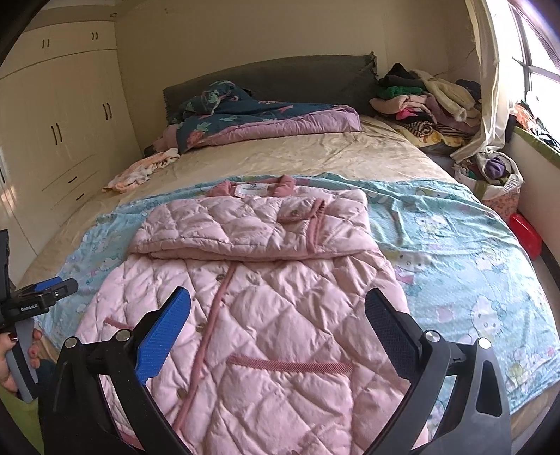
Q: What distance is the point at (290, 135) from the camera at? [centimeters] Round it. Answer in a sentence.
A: Seen from the camera, the point at (290, 135) lies at a depth of 117 cm.
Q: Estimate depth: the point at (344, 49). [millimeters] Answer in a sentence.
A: The point at (344, 49) lies at roughly 1498 mm from the camera.
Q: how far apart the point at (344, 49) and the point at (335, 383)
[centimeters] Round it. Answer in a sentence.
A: The vector from the point at (344, 49) to the point at (335, 383) has a length of 238 cm.
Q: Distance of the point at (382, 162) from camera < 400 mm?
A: no
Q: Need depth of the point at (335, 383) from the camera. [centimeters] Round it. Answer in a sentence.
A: The range from the camera to the point at (335, 383) is 17 cm.
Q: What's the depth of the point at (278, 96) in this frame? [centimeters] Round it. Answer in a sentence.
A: The point at (278, 96) appears at a camera distance of 168 cm.
